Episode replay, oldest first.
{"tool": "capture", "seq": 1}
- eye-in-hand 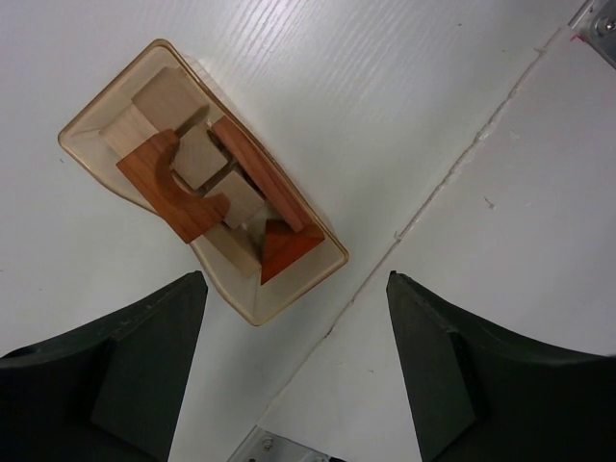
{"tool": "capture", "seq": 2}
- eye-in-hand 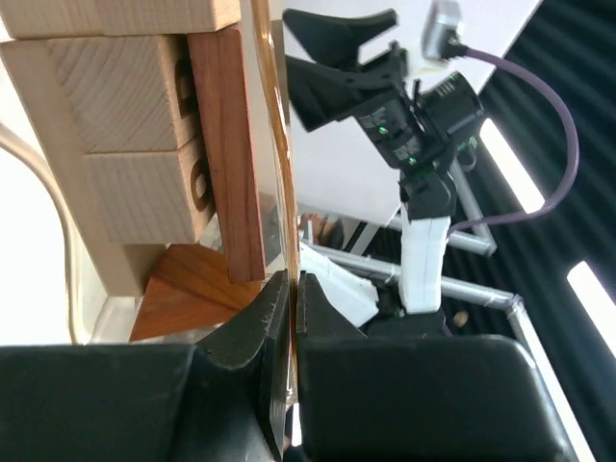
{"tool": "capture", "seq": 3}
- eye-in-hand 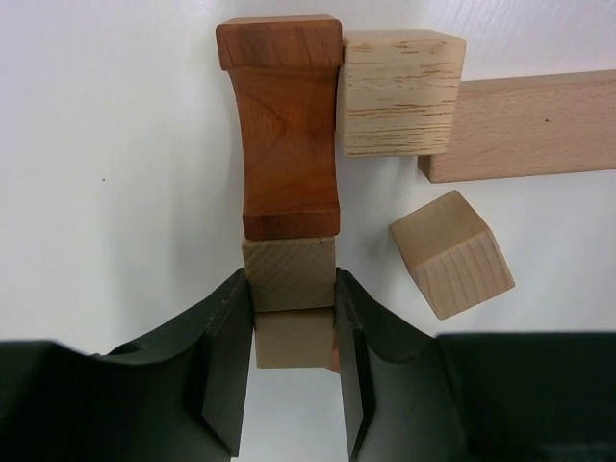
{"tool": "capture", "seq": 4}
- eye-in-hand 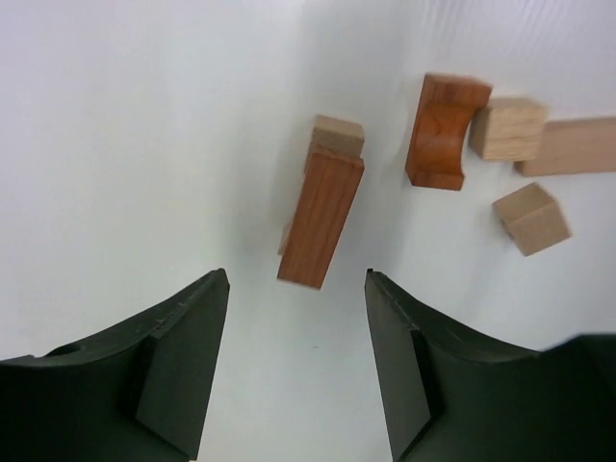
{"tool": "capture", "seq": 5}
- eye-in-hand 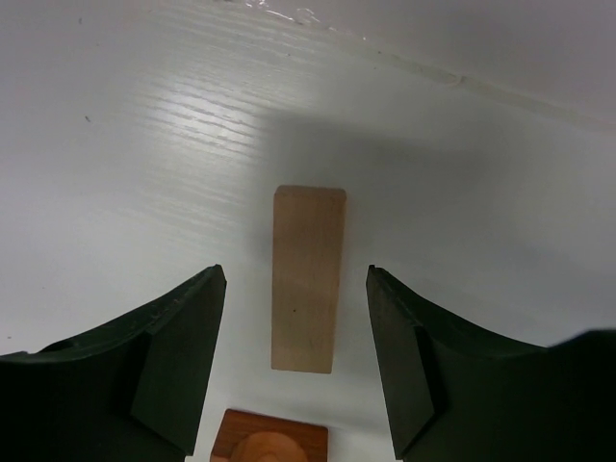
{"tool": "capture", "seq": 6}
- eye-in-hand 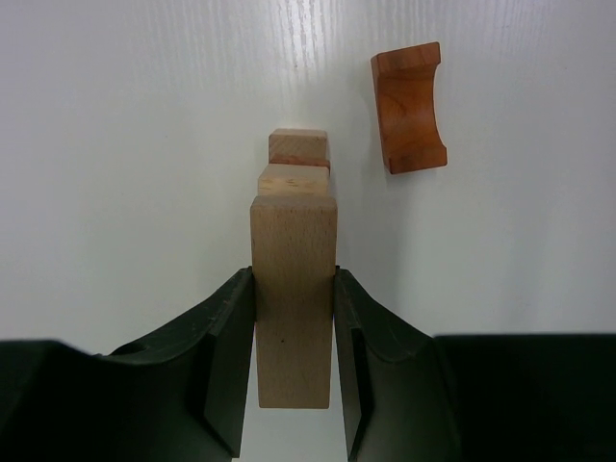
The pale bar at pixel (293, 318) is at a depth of 138 millimetres.
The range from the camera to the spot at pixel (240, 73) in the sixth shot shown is 211 millimetres.
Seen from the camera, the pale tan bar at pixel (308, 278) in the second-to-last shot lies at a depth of 166 millimetres.
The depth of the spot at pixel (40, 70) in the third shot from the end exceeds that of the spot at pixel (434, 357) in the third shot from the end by 162 millimetres.
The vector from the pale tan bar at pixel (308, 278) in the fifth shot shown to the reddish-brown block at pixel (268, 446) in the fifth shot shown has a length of 110 millimetres.
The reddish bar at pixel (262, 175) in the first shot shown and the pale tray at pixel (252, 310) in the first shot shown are 90 millimetres apart.
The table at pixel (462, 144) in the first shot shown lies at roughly 280 millimetres from the camera.
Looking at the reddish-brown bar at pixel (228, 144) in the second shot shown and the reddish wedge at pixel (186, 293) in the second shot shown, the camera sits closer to the reddish-brown bar.
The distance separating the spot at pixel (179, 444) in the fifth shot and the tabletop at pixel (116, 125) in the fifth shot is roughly 129 millimetres.
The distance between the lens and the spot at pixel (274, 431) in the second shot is 85 millimetres.
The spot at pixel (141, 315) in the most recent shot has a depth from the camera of 272 millimetres.
